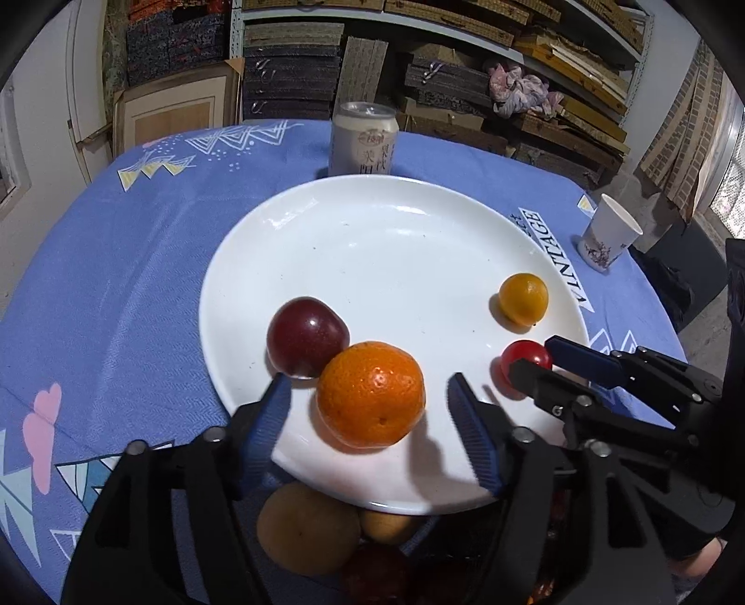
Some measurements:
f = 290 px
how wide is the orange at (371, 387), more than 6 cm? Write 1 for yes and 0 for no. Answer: 0
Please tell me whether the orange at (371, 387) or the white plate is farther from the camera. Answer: the white plate
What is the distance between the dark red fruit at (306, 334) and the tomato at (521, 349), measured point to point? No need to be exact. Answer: 12 cm
